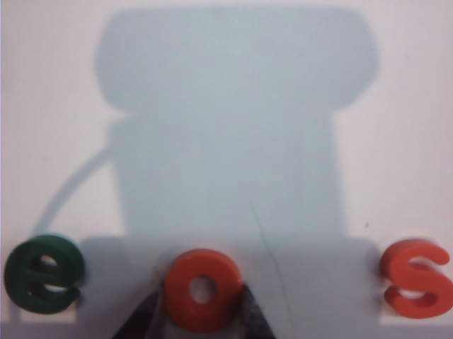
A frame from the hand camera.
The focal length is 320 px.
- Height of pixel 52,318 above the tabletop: 0.0 in
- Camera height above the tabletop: 3.5 in
